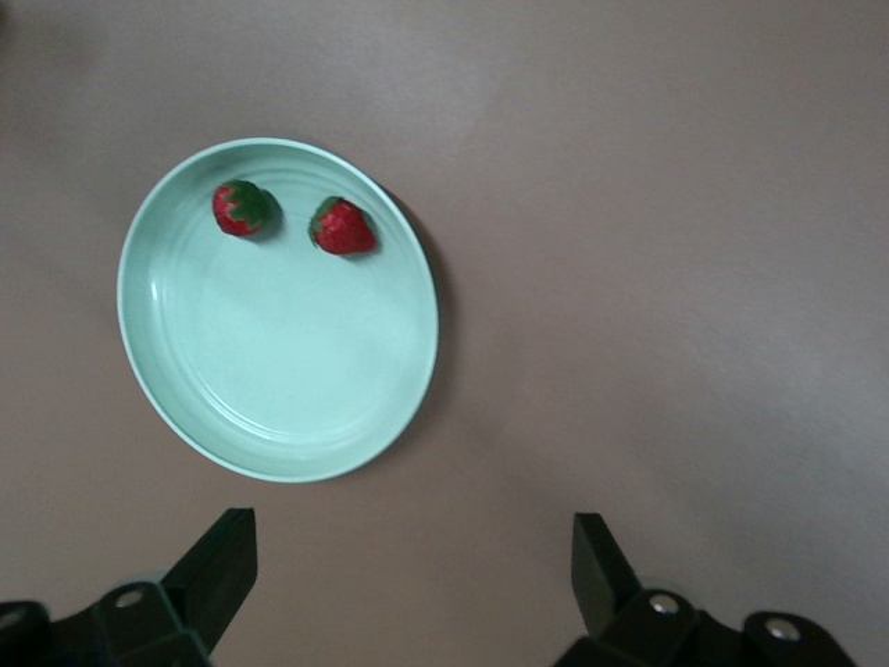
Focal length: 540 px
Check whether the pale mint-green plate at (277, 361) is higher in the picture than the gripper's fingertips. yes
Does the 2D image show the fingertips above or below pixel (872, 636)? above
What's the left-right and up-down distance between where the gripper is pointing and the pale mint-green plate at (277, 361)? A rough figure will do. left by 97mm; up by 33mm
